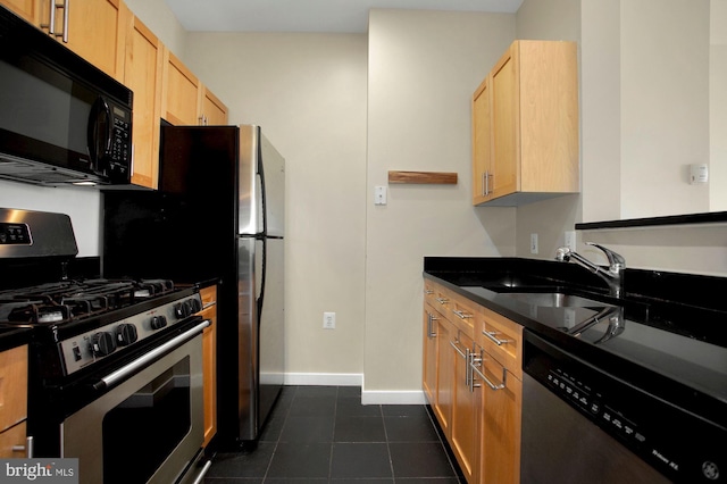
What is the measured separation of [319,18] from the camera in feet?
8.27

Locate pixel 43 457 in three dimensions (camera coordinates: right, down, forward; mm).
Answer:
(-756, 509, 813)

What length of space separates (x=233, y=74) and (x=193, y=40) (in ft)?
1.33

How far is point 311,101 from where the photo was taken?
2.72 metres

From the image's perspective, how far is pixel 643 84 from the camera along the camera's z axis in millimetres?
1611

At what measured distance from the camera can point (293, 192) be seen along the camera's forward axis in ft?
8.89

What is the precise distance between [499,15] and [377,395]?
2802mm

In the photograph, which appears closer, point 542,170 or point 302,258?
point 542,170

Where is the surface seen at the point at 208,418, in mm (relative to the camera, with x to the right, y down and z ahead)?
(-773, 880, 1714)

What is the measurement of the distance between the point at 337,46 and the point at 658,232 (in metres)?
2.45

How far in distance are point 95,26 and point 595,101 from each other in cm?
223

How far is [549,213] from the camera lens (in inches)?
77.9

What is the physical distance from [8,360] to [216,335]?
3.55 feet

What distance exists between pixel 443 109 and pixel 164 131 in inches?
69.0

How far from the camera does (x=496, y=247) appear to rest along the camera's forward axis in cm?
241

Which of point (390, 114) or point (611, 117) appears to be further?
point (390, 114)

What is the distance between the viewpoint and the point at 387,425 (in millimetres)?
2090

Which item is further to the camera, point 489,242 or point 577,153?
point 489,242

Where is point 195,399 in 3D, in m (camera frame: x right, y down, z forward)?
(-0.74, 0.69, 1.52)

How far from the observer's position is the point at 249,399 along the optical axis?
72.9 inches

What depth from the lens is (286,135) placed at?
2715 millimetres
